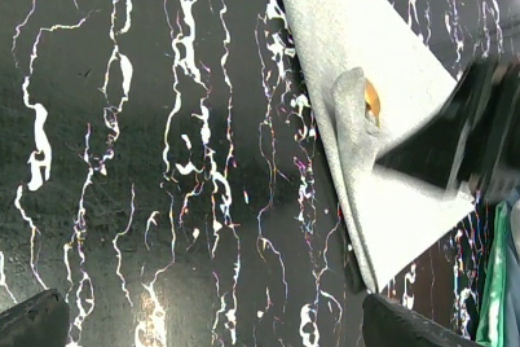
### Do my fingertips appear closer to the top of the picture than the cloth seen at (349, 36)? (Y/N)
N

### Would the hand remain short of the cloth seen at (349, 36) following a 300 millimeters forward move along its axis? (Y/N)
Y

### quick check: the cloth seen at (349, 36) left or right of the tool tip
right

